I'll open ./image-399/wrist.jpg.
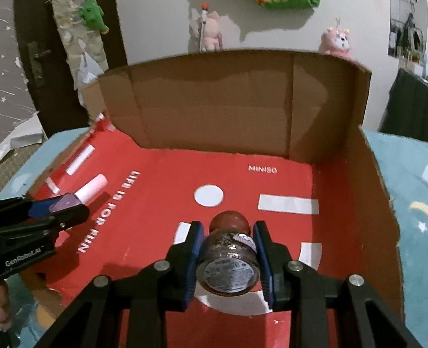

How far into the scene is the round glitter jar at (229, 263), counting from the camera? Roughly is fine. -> It's roughly 3in from the lens.
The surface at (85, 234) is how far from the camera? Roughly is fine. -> About 8in from the camera.
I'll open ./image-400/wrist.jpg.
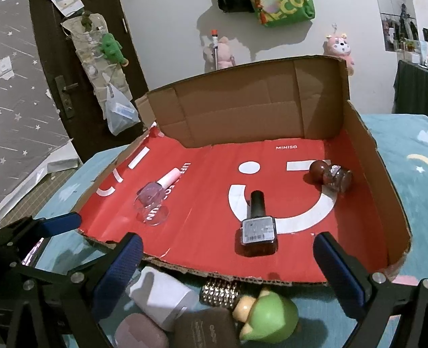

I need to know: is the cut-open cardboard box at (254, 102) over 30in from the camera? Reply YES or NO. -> NO
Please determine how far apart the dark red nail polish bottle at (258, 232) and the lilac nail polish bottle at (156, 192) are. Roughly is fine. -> About 7in apart.
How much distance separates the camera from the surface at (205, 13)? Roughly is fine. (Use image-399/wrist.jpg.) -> About 35in from the camera.
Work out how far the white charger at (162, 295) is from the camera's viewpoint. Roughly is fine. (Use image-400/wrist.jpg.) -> Depth: 6in.
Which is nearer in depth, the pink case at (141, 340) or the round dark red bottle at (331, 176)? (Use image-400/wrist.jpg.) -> The pink case, it seems.
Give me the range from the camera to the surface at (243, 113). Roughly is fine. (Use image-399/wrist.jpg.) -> It's about 9in away.
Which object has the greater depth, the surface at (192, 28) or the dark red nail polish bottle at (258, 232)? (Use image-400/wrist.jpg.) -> It's the surface at (192, 28).
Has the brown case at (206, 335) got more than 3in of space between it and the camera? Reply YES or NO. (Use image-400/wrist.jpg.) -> YES
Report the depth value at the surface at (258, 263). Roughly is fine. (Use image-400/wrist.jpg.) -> Roughly 7in.
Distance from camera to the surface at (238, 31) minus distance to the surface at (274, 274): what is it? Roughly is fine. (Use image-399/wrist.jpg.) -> The surface at (238, 31) is 36in farther back.
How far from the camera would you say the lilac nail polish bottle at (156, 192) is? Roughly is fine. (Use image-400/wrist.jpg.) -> Maybe 11in.
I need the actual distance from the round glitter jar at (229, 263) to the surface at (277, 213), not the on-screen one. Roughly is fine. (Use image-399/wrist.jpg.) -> About 5in, straight-line.
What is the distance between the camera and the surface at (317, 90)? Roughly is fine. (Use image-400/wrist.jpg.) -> Maybe 10in.
